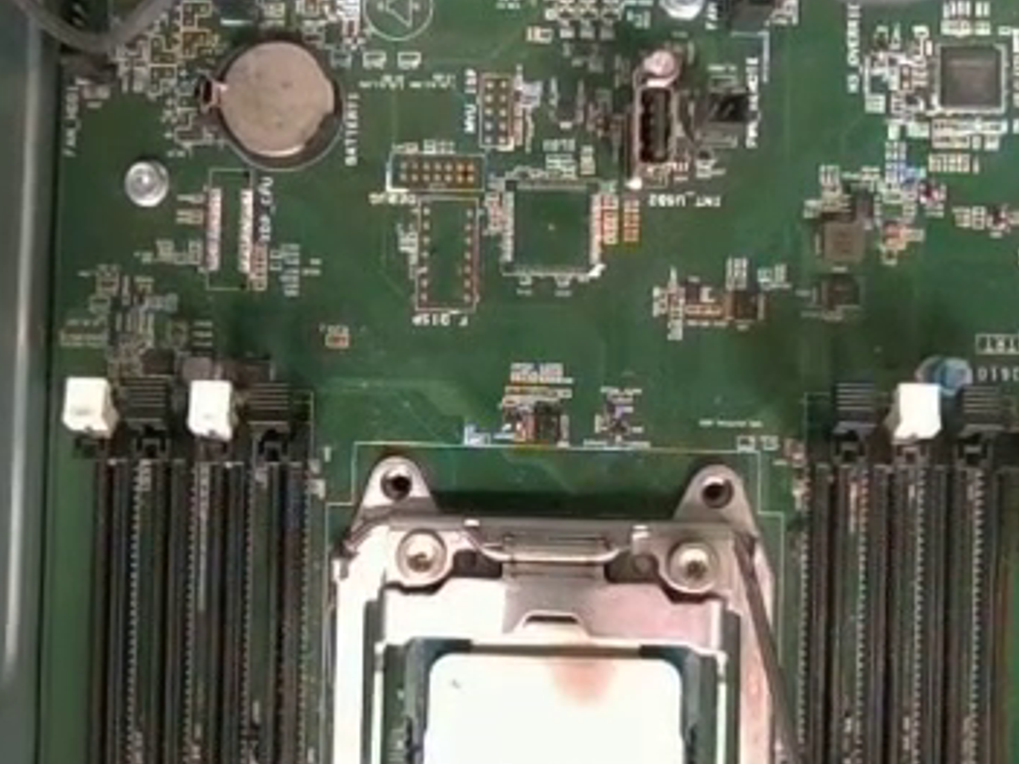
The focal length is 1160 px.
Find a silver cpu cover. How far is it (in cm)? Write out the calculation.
Pixel: (564, 660)
Edges: (333, 705), (766, 710)
Size in pixels = √((766 − 333)² + (710 − 705)²) = 433 px
Real size ≈ 7.5 cm
Distance = focal length × real size ÷ size in pixels = 1160 × 7.5 ÷ 433 = 20.1 cm
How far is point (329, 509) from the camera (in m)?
0.20
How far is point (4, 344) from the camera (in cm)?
19.3
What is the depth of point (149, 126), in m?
0.20
